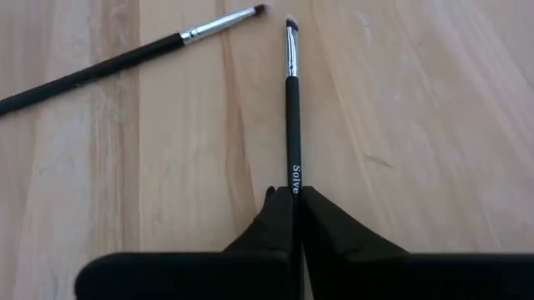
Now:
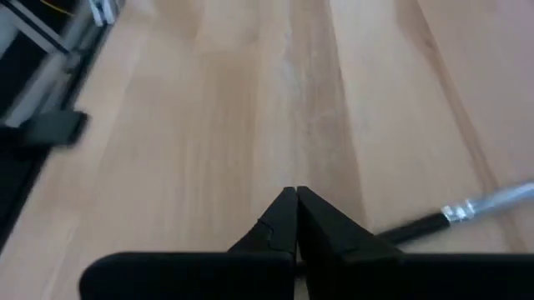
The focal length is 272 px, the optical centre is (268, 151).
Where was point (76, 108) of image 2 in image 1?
out of view
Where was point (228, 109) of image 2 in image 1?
out of view
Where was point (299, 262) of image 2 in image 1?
on the gripper
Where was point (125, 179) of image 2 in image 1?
out of view
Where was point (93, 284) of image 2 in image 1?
on the gripper
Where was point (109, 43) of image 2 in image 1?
out of view
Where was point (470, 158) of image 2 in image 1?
[220, 13]
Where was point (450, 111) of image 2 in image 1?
out of view
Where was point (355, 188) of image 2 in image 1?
[141, 33]
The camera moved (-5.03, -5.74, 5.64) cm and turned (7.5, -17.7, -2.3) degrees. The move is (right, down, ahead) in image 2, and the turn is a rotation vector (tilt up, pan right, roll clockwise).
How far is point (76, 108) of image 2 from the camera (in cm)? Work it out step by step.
Same point in image 1: out of view, so can't triangulate
Estimated depth: about 17.4 cm
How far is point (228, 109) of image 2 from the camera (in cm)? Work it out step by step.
Same point in image 1: out of view, so can't triangulate
Estimated depth: about 14.0 cm
